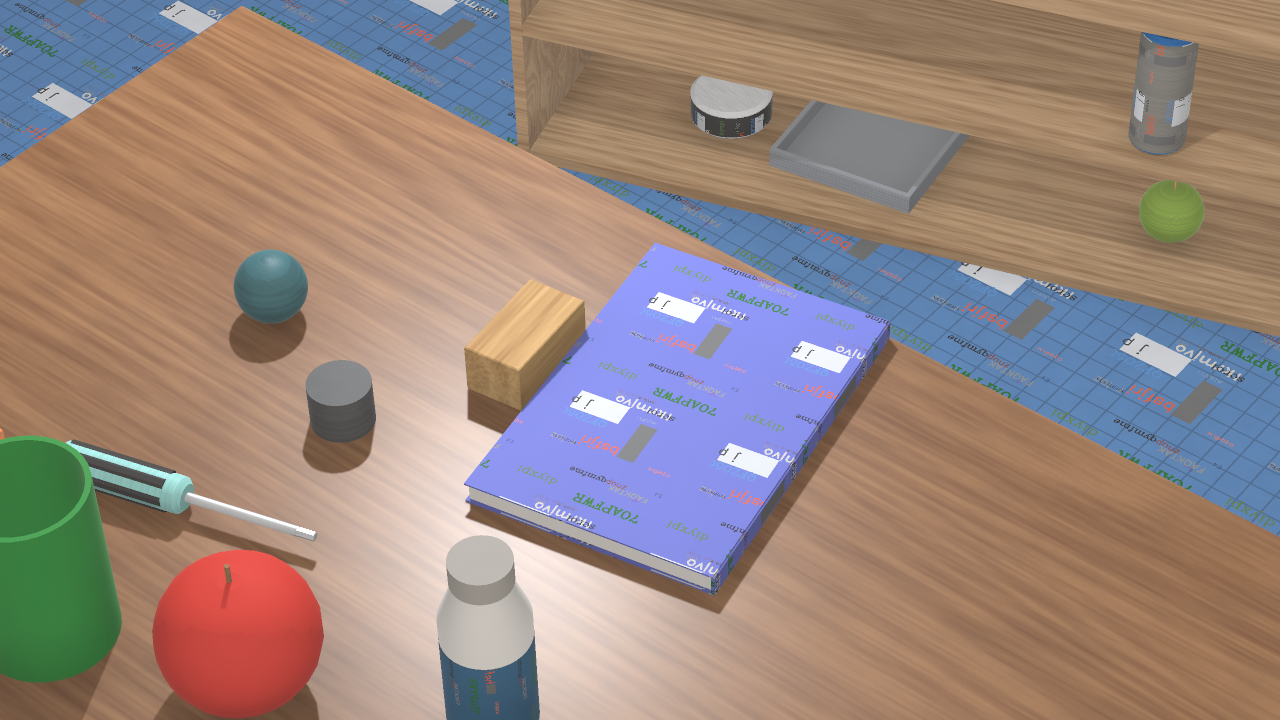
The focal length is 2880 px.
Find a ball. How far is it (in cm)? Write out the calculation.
Location: (270, 286)
Endpoints: (237, 270), (303, 303)
Size in pixels = √((303 − 237)² + (303 − 270)²) = 74 px
True size ≈ 3.9 cm
Depth = focal length × true size ÷ size in pixels = 2880 × 3.9 ÷ 74 = 151.8 cm
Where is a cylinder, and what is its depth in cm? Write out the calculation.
Location: (340, 401)
Endpoints: (335, 361), (345, 441)
Size in pixels = √((345 − 335)² + (441 − 361)²) = 81 px
True size ≈ 4.2 cm
Depth = focal length × true size ÷ size in pixels = 2880 × 4.2 ÷ 81 = 149.3 cm
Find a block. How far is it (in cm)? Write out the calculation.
Location: (524, 344)
Endpoints: (481, 393), (562, 292)
Size in pixels = √((562 − 481)² + (393 − 292)²) = 129 px
True size ≈ 6.9 cm
Depth = focal length × true size ÷ size in pixels = 2880 × 6.9 ÷ 129 = 154.0 cm
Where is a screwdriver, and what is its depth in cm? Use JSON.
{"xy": [162, 488], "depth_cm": 144.4}
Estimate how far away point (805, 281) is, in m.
2.83
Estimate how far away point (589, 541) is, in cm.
143.4
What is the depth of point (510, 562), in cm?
126.5
